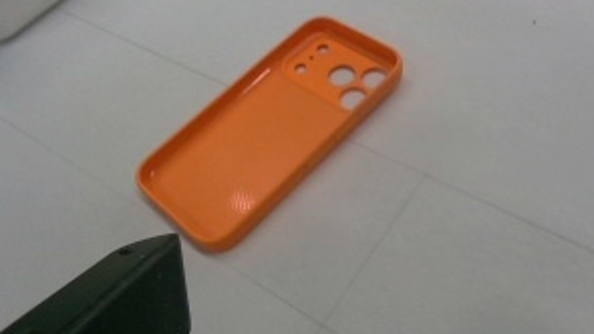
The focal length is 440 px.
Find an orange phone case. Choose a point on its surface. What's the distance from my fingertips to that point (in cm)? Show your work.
Where the fingertips would meet: at (396, 252), depth: about 11.2 cm
Orange phone case: at (222, 172), depth: about 24.0 cm
Ahead = object depth - fingertip depth = 24.0 - 11.2 = 12.8 cm
Right of the fingertips: about -8.5 cm
Down from the fingertips: about -3.7 cm
Total distance = sqrt(ahead^2 + right^2 + down^2) = sqrt(12.8^2 + (-8.5)^2 + (-3.7)^2) = 15.8 cm
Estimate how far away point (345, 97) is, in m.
0.26
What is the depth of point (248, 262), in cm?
21.6
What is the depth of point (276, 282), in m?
0.21
